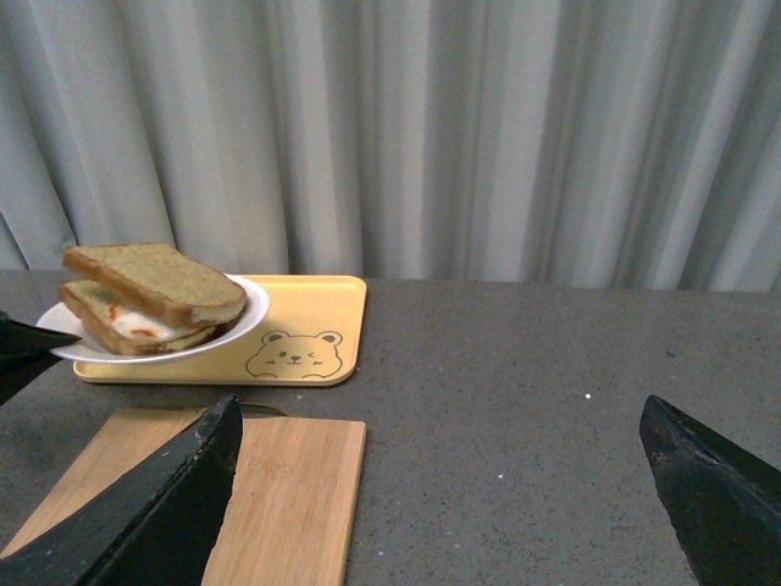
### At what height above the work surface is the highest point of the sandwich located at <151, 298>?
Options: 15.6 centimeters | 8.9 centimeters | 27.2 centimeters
15.6 centimeters

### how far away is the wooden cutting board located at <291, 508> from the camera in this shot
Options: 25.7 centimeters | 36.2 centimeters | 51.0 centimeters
36.2 centimeters

